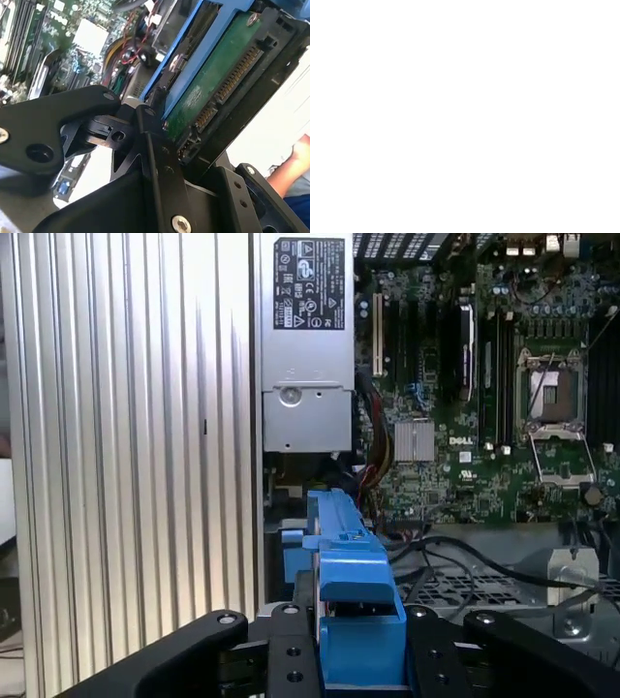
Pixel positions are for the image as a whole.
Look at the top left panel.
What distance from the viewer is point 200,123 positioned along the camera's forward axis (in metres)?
0.106

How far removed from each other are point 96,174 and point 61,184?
0.088 m

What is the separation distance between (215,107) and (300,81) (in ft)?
1.390

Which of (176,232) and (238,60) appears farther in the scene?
(238,60)

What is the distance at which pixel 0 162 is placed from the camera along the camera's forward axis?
0.062m

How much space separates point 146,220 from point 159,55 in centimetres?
22.2

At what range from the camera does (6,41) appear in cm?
40.6

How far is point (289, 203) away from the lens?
0.876 metres

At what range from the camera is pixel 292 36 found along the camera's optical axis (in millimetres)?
83

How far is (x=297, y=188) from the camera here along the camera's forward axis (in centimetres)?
88.3

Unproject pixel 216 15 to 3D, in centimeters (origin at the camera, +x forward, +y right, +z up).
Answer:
(12.6, 3.3, 5.4)

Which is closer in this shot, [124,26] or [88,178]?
[88,178]

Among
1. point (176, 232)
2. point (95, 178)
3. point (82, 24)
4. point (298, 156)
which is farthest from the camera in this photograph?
point (298, 156)

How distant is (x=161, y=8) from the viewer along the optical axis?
322mm

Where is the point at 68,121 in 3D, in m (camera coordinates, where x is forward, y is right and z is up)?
(0.087, -0.031, -0.002)

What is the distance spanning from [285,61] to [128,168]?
0.073 metres

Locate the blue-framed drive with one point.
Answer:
(228,76)

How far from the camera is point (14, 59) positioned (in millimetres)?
418
